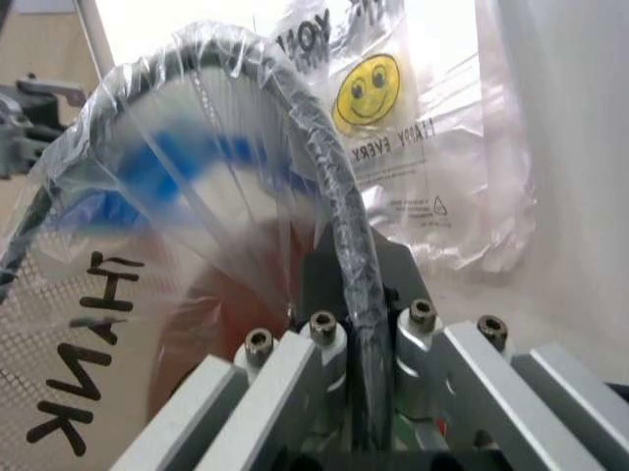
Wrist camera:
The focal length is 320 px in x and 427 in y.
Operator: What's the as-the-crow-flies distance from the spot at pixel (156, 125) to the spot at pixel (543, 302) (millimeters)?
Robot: 437
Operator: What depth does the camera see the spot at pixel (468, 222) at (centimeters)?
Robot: 31.2
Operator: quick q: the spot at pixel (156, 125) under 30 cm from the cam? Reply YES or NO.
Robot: YES
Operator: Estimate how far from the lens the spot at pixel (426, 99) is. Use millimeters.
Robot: 335
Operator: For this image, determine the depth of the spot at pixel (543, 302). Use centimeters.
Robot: 38.5
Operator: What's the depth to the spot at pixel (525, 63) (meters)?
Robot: 0.330
